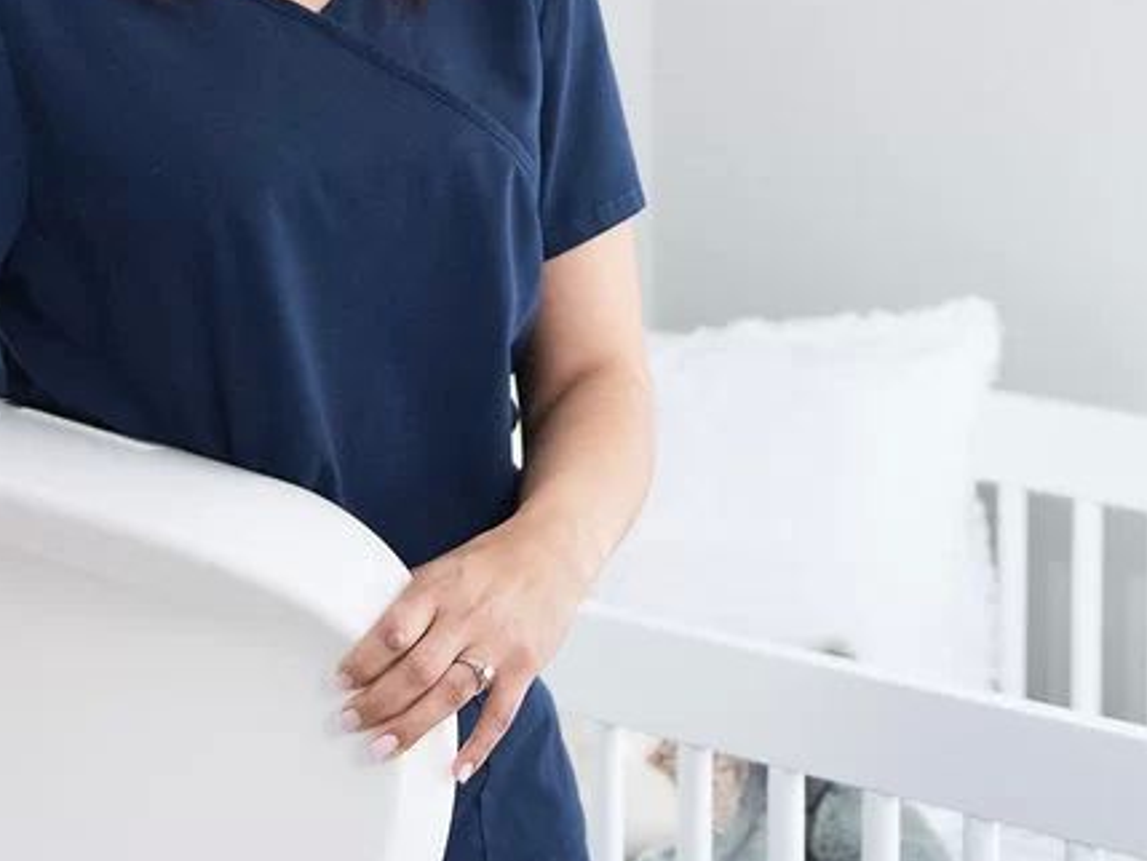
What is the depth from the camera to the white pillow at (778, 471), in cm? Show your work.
Edges: (600, 594), (994, 594)
Real size across the line of sight ≈ 29.3 cm
Size in the image = 994 - 600 = 394 px
Focal length ≈ 3180 px
Depth = focal length · real size / size in the image = 3180 · 29.3 / 394 = 236.5 cm
